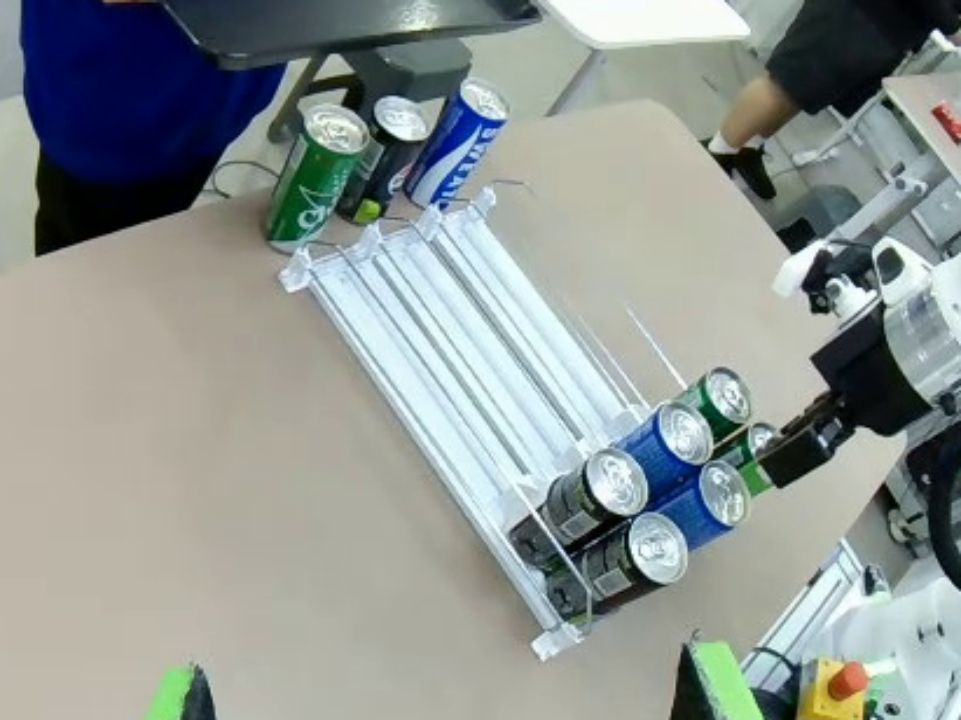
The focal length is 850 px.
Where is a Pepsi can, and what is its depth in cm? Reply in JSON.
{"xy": [672, 445], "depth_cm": 58.8}
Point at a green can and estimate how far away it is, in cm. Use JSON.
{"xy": [723, 403], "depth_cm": 62.7}
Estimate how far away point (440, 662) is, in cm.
60.2
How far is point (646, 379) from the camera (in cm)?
81.3
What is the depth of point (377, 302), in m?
0.71
